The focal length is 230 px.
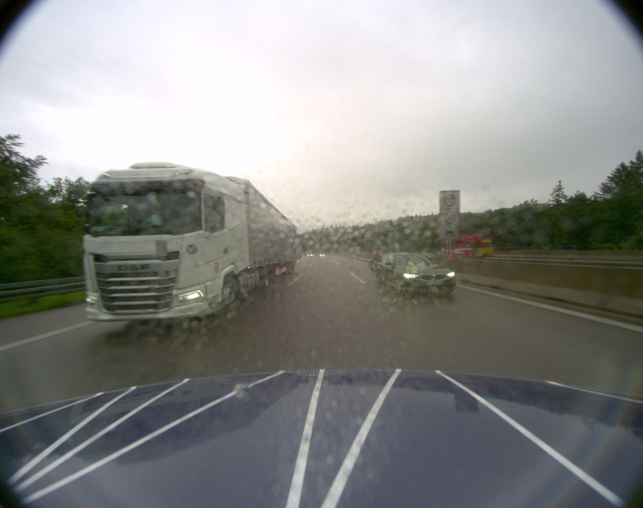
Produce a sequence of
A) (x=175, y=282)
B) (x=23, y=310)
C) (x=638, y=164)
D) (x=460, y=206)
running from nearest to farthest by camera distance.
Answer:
(x=175, y=282) < (x=23, y=310) < (x=460, y=206) < (x=638, y=164)

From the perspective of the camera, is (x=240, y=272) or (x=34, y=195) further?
(x=34, y=195)

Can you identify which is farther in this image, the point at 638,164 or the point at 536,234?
the point at 638,164

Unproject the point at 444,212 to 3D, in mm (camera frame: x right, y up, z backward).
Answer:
(7153, 2546, -13234)

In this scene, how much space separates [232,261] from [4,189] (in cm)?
3578

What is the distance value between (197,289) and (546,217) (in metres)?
71.7

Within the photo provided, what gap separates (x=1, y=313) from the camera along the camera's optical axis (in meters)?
7.17

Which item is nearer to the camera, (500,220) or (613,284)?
(613,284)

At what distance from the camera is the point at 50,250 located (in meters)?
11.8

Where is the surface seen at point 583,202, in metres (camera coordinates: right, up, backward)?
(65.87, 13.76, -57.09)

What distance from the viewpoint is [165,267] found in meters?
4.43

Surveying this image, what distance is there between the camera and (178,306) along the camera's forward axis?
4497 millimetres

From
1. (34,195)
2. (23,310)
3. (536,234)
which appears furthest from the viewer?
(536,234)

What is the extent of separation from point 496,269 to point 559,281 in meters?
2.28

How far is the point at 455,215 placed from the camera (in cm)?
1326

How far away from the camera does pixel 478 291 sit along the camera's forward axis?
925 centimetres

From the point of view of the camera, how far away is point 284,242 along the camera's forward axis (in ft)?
45.9

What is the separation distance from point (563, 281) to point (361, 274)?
10.6 metres

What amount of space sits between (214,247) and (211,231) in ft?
1.76

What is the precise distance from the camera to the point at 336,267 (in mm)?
25022

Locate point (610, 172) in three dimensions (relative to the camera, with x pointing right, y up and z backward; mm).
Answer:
(63807, 18681, -50115)

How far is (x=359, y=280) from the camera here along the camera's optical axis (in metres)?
13.0

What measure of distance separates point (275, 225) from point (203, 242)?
6.90 meters
